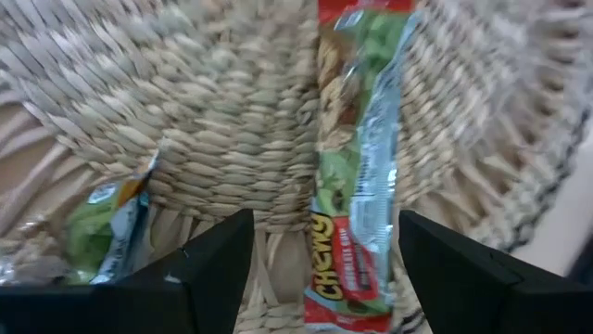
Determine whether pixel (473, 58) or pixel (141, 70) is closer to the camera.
pixel (141, 70)

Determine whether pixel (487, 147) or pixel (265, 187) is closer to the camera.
pixel (265, 187)

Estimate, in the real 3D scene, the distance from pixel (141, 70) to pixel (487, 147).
~16.7 centimetres

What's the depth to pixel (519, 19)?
~16.0 centimetres

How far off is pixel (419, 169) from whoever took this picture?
~14.6 centimetres

